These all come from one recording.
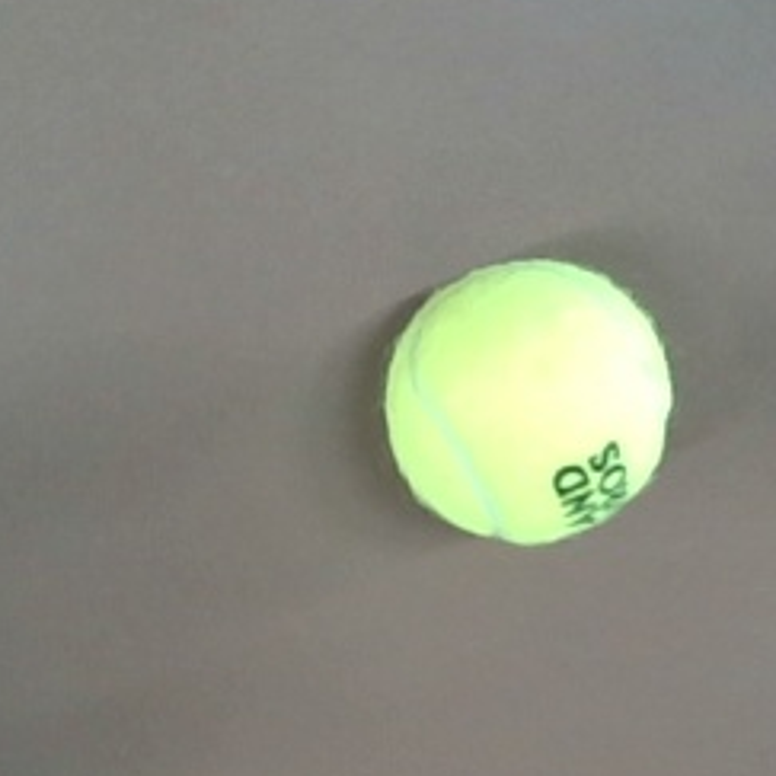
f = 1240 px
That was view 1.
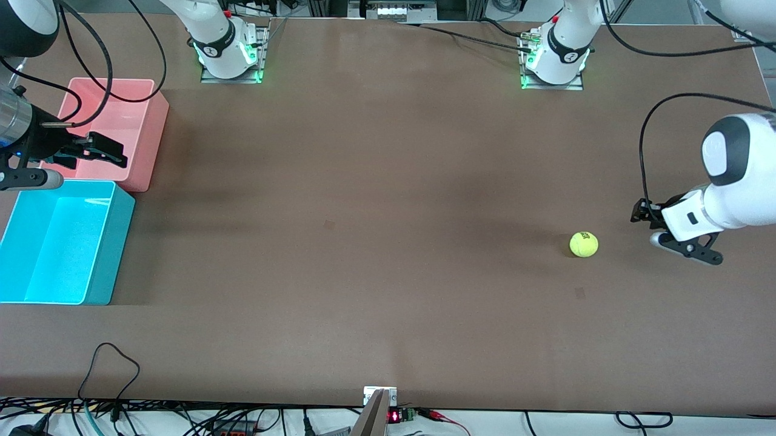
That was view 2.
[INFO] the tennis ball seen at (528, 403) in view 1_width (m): 0.07
